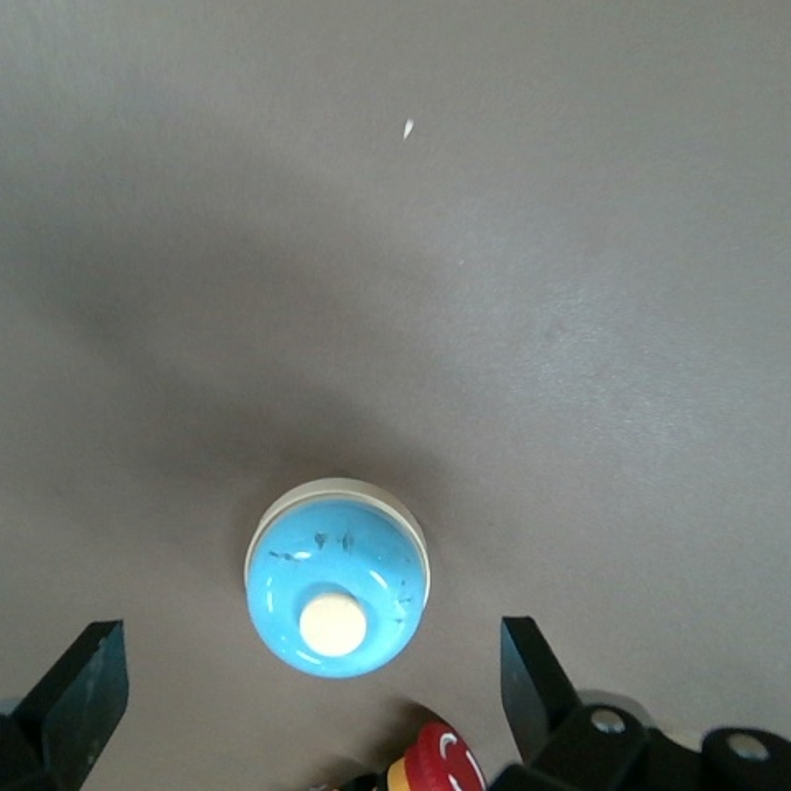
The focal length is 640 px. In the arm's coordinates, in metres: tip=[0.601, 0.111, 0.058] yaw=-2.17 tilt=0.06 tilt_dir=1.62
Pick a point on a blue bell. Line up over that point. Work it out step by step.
Blue bell: pixel (336, 577)
Spot straight below the gripper: (322, 583)
Offset right in the image ≈ 0.005 m
Offset up in the image ≈ 0.001 m
Image right, in the arm's axes = (cos(yaw), sin(yaw)) = (cos(-2.17), sin(-2.17)) = (-0.564, -0.826)
Image up, in the arm's axes = (-sin(yaw), cos(yaw)) = (0.826, -0.564)
Move = offset right * image right + offset up * image up = 0.005 * (-0.564, -0.826) + 0.001 * (0.826, -0.564) = (-0.002, -0.005) m
New position = tip + move = (0.601, 0.111) + (-0.002, -0.005) = (0.599, 0.106) m
Length of the move = sqrt((-0.002)^2 + (-0.005)^2) = 0.005 m
Lined up before the move (within 0.02 m)? 0.005 < 0.02, so yes
